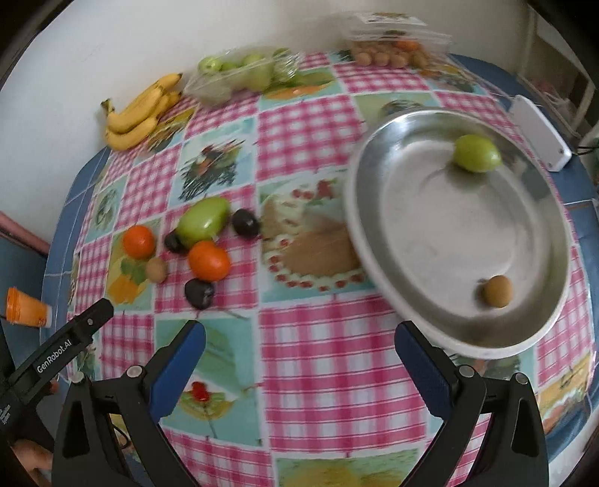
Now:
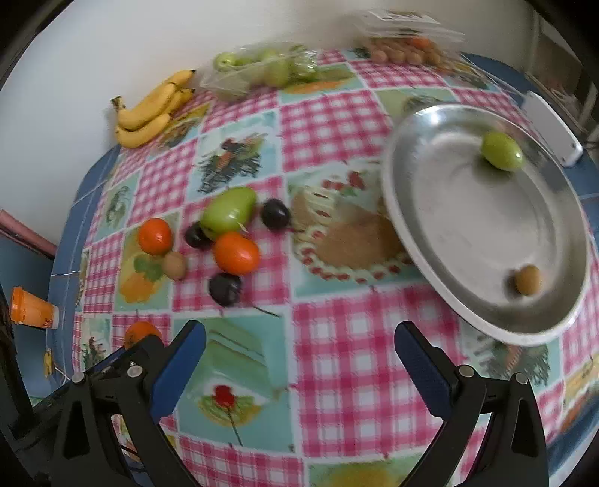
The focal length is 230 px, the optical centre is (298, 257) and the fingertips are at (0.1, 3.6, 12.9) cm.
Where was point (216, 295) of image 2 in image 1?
[192, 299]
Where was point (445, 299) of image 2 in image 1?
[400, 311]
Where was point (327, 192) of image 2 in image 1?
[295, 201]
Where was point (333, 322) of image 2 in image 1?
[296, 327]
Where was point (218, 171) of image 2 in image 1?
[197, 178]
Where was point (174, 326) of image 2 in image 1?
[156, 326]
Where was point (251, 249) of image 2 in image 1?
[221, 257]
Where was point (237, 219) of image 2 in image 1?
[209, 228]
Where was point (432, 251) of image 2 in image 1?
[395, 260]
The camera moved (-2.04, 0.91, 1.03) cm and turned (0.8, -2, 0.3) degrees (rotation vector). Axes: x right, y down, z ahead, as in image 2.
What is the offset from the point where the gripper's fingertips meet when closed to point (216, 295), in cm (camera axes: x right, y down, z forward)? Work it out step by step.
Same point in image 1: (192, 299)
Lens distortion: too large to triangulate
Depth by eye ≈ 17.1 cm
Right of the camera ≈ -6.4 cm
Down from the camera ≈ 3.0 cm
From the fingertips = (right, down, depth) − fingertips = (-6.4, 3.0, 17.1) − (0.1, 3.6, 12.9) = (-6.5, -0.6, 4.2) cm
Between the fingers? no
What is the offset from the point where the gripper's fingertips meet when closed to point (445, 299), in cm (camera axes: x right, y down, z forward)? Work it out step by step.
Same point in image 1: (400, 311)
Lens distortion: too large to triangulate
Depth by eye ≈ 11.4 cm
Right of the camera ≈ 8.7 cm
Down from the camera ≈ 2.5 cm
From the fingertips = (right, down, depth) − fingertips = (8.7, 2.5, 11.4) − (0.1, 3.6, 12.9) = (8.6, -1.1, -1.5) cm
Between the fingers? no
